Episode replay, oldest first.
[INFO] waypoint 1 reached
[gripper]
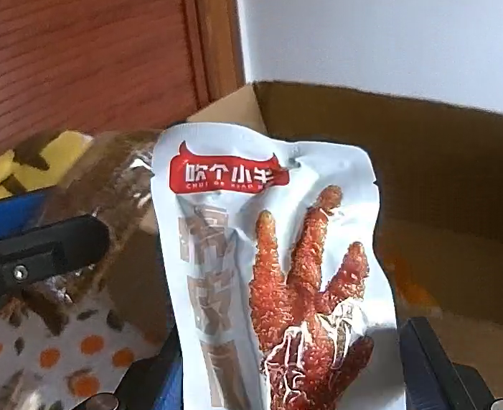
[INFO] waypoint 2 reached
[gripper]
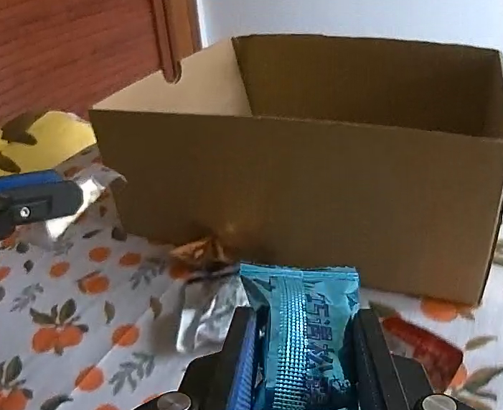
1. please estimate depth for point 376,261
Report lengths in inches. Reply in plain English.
Point 376,261 is at a depth of 11.1 inches.
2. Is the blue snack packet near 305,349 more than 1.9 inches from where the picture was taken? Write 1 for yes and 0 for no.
1
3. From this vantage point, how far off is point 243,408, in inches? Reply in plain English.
From the look of it, point 243,408 is 3.4 inches from the camera.
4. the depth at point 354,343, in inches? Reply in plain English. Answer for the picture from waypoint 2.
Seen from the camera, point 354,343 lies at a depth of 4.1 inches.
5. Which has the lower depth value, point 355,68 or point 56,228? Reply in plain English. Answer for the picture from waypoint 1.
Comparing point 355,68 with point 56,228, the nearer to the camera is point 56,228.
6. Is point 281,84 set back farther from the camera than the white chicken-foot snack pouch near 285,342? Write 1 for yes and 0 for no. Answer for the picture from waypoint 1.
1
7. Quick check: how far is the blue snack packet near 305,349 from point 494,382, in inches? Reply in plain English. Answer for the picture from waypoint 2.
Taking depth into account, the blue snack packet near 305,349 and point 494,382 are 6.9 inches apart.
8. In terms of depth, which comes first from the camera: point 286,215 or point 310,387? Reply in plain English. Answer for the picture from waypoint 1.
Looking at point 286,215 and point 310,387, the camera sits closer to point 310,387.
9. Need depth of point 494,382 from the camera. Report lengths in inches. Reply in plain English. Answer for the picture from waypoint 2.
The distance between the lens and point 494,382 is 8.4 inches.
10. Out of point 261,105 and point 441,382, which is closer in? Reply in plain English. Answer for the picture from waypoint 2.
Between point 261,105 and point 441,382, the lens is nearest to point 441,382.
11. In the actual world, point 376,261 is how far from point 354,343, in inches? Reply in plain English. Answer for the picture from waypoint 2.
Going straight from point 376,261 to point 354,343 covers 7.3 inches.
